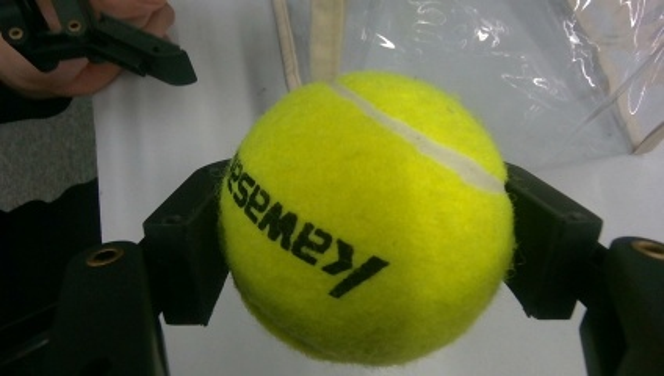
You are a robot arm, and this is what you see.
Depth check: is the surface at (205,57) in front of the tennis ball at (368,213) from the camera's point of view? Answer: no
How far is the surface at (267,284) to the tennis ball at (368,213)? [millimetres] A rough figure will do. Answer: 26 mm
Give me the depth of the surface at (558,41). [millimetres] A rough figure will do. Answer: The camera is 279 mm from the surface at (558,41).
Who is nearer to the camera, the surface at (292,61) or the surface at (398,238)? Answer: the surface at (398,238)
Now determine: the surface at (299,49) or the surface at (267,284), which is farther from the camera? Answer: I think the surface at (299,49).
